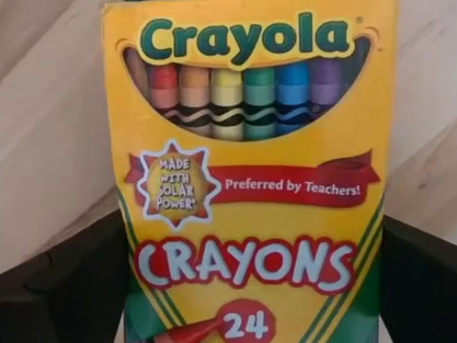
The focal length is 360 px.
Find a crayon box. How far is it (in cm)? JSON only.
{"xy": [250, 77], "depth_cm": 8.0}
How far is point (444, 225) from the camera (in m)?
0.11
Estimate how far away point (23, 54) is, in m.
0.12
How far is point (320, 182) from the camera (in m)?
0.08
